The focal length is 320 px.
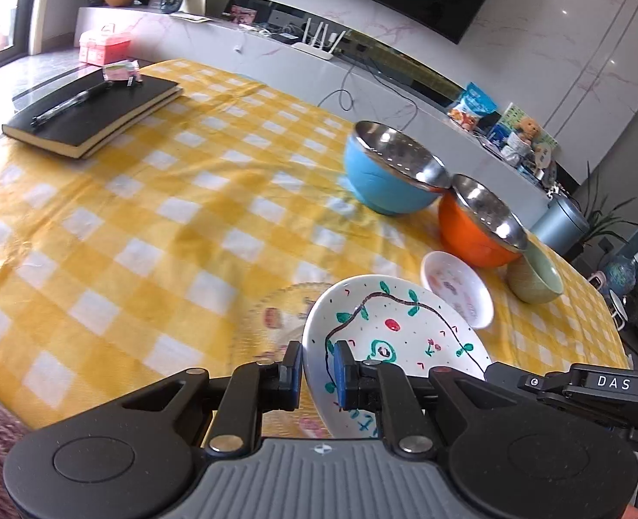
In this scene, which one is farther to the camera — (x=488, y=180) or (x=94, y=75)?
(x=488, y=180)

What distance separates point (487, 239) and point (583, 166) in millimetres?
1901

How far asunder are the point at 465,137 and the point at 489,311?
1332 millimetres

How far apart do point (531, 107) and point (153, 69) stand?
177.4 cm

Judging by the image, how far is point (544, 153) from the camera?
1.410m

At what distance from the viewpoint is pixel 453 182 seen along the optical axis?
353mm

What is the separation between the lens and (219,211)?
0.261 metres

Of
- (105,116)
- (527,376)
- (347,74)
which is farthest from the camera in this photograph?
(347,74)

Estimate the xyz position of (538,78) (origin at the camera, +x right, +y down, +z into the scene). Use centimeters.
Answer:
(115.8, -97.4, 121.6)

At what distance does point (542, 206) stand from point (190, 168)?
179.2cm

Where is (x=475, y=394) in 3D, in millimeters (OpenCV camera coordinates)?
(46, 39, 81)

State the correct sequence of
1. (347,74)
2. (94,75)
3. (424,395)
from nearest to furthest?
1. (424,395)
2. (94,75)
3. (347,74)

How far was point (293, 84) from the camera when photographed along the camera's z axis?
1361 mm

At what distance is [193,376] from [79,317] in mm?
128

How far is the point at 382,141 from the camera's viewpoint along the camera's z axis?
1.181 ft

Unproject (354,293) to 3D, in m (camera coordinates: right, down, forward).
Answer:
(0.021, 0.020, 0.191)

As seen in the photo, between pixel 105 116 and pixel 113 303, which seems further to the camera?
pixel 105 116

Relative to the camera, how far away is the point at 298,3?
1.287 m

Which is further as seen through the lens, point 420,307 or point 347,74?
point 347,74

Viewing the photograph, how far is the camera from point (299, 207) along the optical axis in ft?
1.005

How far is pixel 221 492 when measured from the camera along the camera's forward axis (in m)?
0.043

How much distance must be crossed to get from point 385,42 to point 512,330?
1.578 m

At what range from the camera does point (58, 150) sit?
0.213 metres
